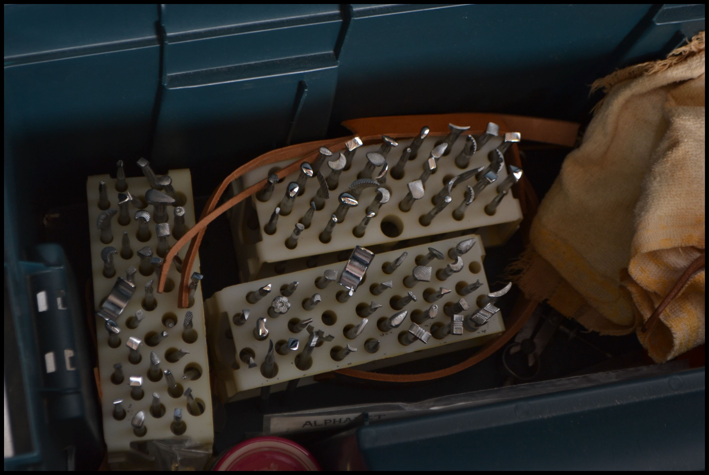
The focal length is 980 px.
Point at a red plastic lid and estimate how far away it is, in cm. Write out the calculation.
Position in the image: (267, 456)
Edge pixels: (219, 459), (311, 455)
Size in pixels = √((311 − 219)² + (459 − 455)²) = 92 px
Real size ≈ 5.5 cm
Depth = focal length × real size / size in pixels = 980 × 5.5 / 92 = 58.6 cm
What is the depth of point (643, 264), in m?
0.659
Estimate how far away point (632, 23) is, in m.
0.690
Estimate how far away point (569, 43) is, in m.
0.695
